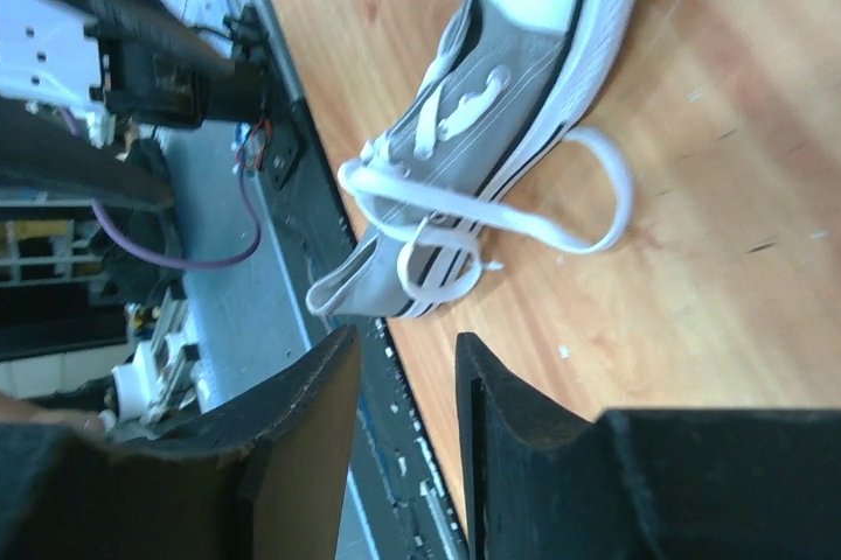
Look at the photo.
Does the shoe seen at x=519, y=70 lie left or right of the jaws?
Right, judging by the image.
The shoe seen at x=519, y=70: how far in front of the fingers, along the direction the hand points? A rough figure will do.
Around 0.12 m forward.
